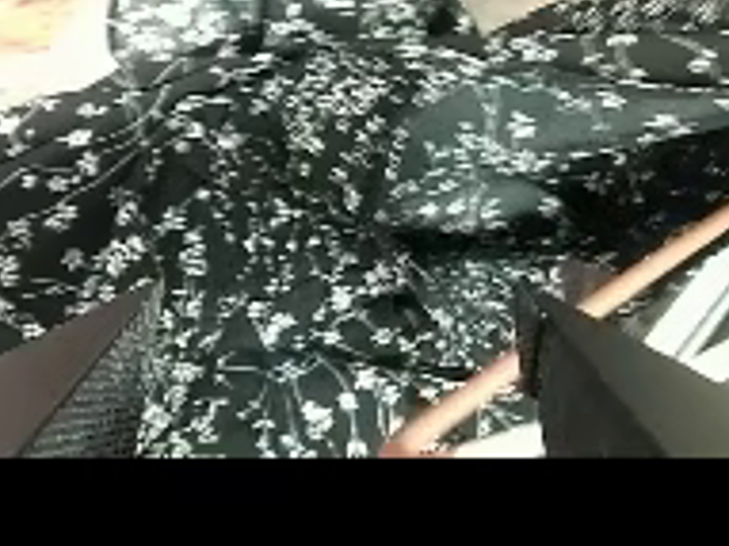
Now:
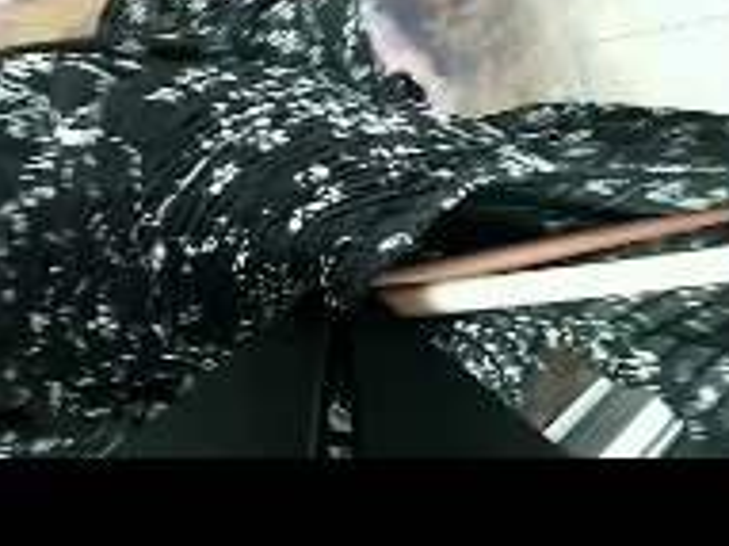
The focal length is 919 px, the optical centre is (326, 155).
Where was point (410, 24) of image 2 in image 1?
out of view
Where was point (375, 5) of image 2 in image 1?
out of view
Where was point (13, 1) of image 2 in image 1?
out of view
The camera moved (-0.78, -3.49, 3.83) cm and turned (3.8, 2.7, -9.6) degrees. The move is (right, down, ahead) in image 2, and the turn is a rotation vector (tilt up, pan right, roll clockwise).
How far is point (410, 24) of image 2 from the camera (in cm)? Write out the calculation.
Match in image 1: out of view, so can't triangulate
Depth: about 52.6 cm
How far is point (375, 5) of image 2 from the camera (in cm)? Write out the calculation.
Match in image 1: out of view, so can't triangulate
Depth: about 51.0 cm
